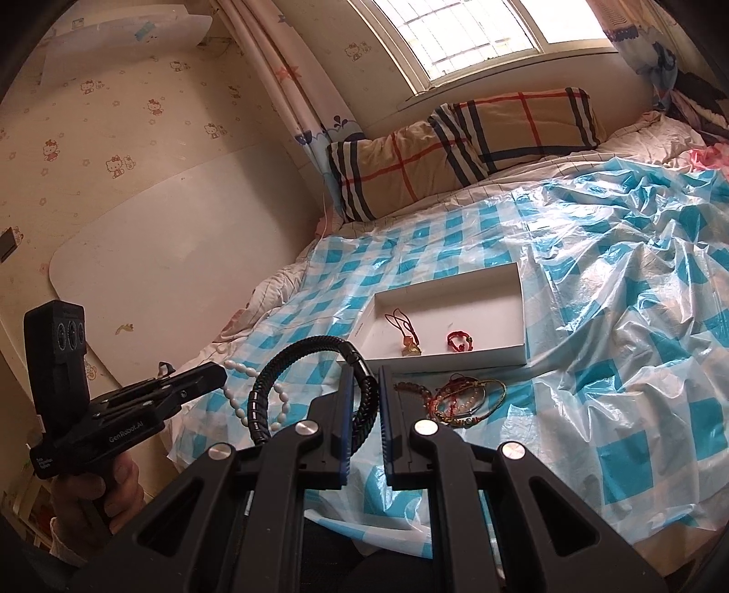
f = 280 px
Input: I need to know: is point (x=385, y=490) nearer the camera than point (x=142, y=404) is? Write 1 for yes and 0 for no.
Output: 0
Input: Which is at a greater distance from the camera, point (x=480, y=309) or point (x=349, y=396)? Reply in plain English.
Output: In this photo, of point (x=480, y=309) and point (x=349, y=396), the more distant one is point (x=480, y=309).
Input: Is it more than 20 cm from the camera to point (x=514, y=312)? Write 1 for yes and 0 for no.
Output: 1
